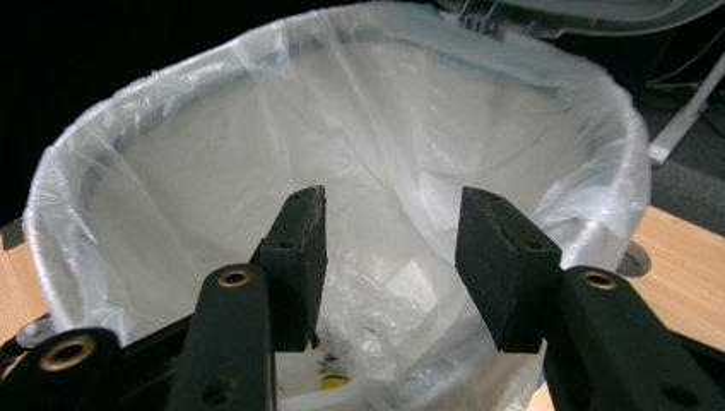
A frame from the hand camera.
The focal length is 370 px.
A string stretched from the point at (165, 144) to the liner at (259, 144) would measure 60 mm.
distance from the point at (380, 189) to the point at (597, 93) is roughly 171 mm
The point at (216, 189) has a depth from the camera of 226 mm.
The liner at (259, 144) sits 234 mm from the camera.
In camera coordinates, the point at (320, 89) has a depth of 233 mm.
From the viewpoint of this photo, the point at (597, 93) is 141 mm away.
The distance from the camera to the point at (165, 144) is 185 mm.
